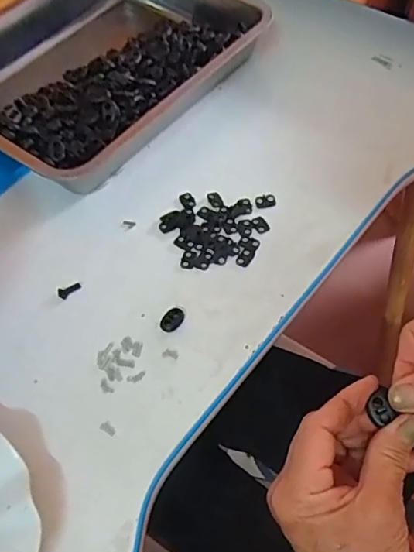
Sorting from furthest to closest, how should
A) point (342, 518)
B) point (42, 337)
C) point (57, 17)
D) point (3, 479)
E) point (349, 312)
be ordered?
point (349, 312) → point (57, 17) → point (42, 337) → point (3, 479) → point (342, 518)

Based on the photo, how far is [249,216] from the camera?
471 millimetres

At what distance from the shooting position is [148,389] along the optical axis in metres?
0.378

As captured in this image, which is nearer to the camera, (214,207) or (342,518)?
(342,518)

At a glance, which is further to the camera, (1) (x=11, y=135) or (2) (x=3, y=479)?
(1) (x=11, y=135)

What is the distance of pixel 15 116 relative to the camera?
21.00 inches

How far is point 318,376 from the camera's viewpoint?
20.99 inches

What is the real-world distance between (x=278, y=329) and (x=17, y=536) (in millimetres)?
228

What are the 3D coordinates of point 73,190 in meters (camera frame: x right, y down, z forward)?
(-0.121, -0.075, 0.504)

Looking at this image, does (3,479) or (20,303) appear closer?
(3,479)

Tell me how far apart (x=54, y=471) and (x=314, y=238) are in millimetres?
284

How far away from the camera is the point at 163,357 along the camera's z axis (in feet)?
1.281

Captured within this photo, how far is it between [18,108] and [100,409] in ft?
1.075

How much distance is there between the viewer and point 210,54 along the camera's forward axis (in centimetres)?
56.3

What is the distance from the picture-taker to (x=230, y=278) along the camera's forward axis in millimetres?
432

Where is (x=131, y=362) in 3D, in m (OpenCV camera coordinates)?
(-0.057, 0.067, 0.391)

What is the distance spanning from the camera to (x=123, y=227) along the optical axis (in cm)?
47.8

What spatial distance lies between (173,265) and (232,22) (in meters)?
0.309

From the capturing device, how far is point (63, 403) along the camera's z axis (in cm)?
37.8

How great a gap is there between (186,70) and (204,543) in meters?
0.468

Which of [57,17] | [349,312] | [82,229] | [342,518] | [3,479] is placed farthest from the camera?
[349,312]

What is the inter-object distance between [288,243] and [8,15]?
407 mm

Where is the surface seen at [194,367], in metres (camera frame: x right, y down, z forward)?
(-0.009, 0.070, 0.385)
